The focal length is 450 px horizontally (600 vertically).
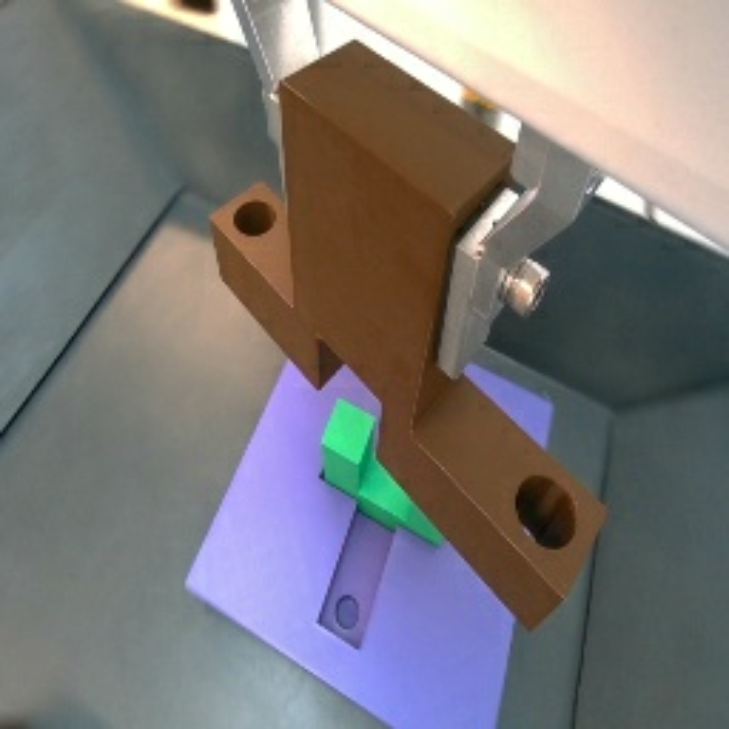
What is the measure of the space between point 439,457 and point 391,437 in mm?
21

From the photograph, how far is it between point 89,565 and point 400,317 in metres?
0.375

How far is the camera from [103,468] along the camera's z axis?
0.412 m

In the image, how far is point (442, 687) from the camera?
30.5cm

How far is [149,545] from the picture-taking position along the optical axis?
1.272ft

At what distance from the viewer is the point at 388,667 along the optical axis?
309 millimetres

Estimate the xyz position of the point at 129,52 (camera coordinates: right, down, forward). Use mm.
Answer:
(-246, -254, 478)

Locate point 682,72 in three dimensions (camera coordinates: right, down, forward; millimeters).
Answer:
(42, -28, 57)

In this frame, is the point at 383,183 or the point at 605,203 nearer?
the point at 383,183

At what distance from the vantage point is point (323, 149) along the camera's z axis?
4.78 inches

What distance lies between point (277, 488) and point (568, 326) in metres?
0.298

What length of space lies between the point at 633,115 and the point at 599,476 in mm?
430

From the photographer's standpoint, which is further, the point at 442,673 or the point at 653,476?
the point at 653,476

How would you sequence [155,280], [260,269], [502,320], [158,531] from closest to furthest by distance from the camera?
[260,269]
[158,531]
[502,320]
[155,280]

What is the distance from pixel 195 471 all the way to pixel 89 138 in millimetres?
308

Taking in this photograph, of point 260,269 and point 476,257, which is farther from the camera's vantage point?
point 260,269

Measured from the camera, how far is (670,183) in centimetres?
6.2

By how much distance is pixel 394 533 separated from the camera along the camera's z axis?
34.6 cm

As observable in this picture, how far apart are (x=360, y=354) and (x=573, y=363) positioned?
36.6 cm

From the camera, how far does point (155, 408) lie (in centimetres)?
43.8

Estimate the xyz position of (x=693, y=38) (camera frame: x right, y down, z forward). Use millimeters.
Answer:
(43, -31, 56)

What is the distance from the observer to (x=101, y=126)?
0.495 meters

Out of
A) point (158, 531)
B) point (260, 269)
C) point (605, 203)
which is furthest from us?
point (158, 531)
